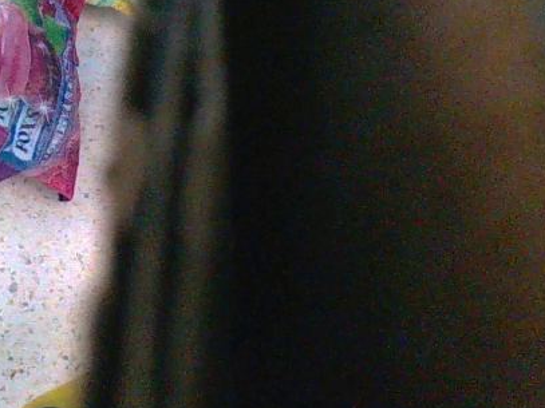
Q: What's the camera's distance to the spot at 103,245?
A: 28.4cm.
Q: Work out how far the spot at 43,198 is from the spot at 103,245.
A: 4.2cm.
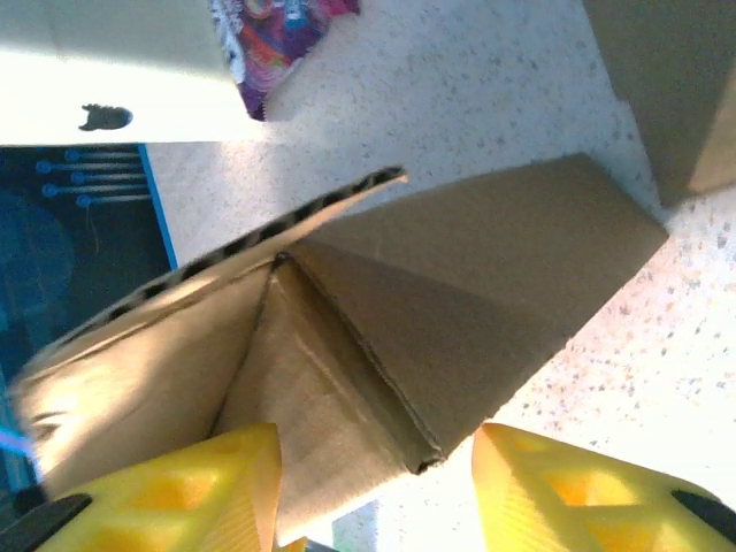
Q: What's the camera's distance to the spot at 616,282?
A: 13.8cm.
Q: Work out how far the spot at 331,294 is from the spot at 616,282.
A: 9.9cm.
